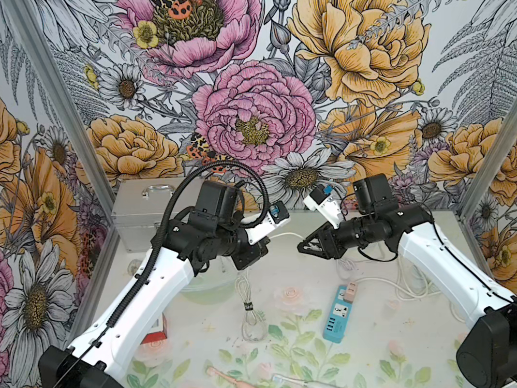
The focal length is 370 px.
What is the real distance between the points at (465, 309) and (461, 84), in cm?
69.1
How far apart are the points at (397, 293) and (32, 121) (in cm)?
102.1
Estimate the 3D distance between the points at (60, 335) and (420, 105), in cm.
113.4
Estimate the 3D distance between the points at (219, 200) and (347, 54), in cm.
55.7
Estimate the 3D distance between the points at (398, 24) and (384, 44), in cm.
4.8
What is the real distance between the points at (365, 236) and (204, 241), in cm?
32.7
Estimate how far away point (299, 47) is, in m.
0.87
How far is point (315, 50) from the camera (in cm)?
87.7
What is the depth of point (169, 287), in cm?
51.1
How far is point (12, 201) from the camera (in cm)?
78.9
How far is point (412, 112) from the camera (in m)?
1.00
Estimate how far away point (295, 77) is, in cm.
93.0
